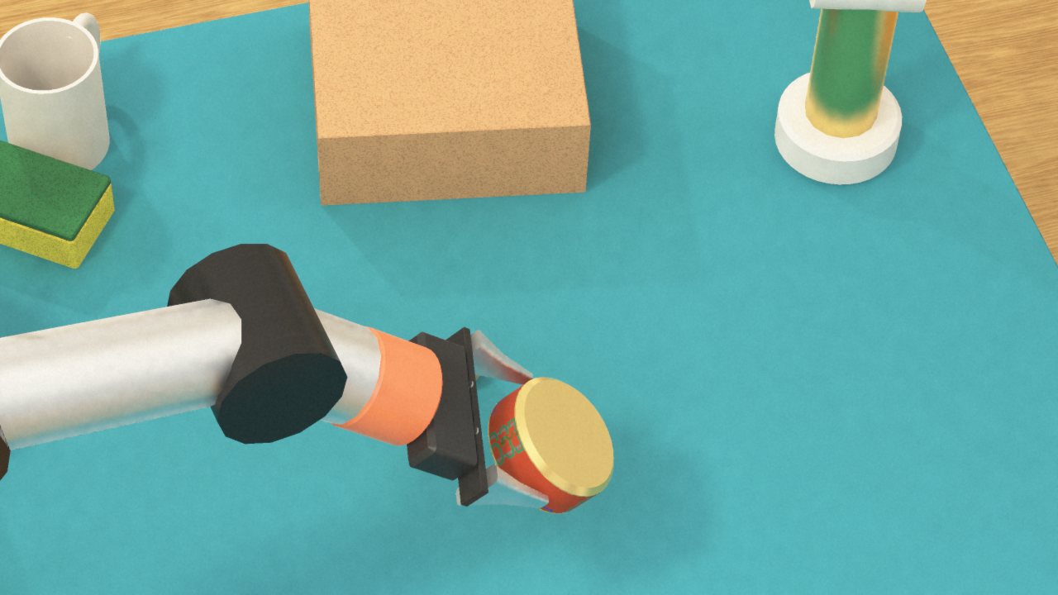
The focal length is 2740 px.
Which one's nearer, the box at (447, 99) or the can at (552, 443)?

the can

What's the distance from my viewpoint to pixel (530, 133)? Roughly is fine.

2.0 meters

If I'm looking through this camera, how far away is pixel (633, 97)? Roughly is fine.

2.1 meters

